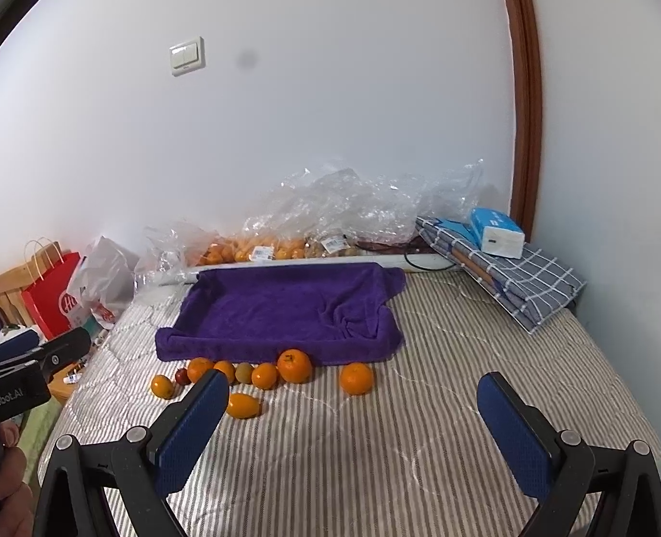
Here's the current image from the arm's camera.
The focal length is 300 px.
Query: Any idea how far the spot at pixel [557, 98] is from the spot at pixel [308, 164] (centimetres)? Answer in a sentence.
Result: distance from the spot at pixel [557, 98] to the spot at pixel [308, 164] is roughly 60.2 centimetres
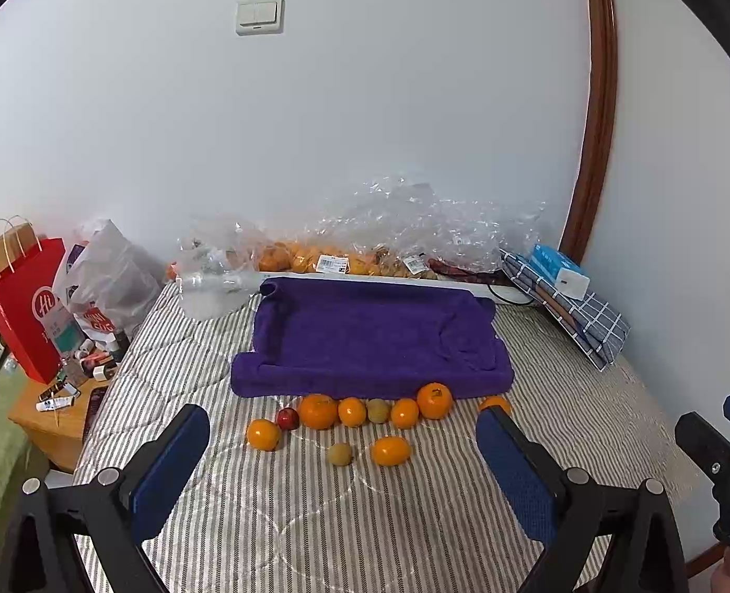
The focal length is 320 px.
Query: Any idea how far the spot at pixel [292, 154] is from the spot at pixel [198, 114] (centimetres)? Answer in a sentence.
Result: distance from the spot at pixel [292, 154] to the spot at pixel [198, 114] is roughly 21.1 centimetres
